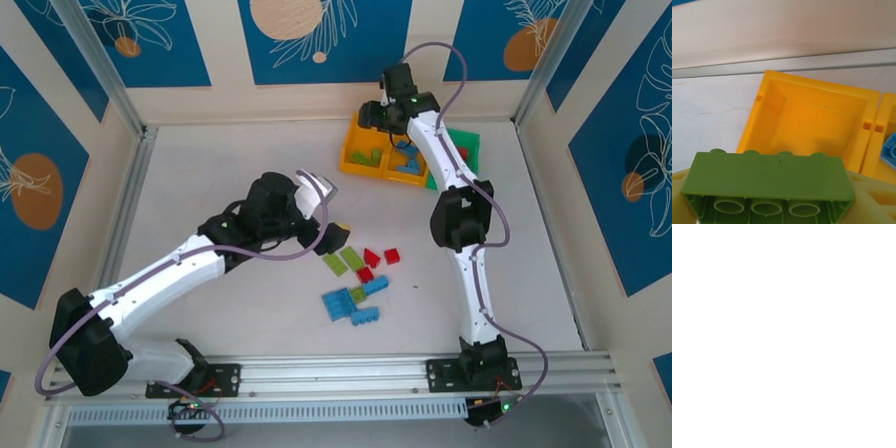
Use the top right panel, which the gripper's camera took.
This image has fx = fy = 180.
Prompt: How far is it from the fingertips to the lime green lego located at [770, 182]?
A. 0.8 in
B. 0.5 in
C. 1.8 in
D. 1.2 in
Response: D

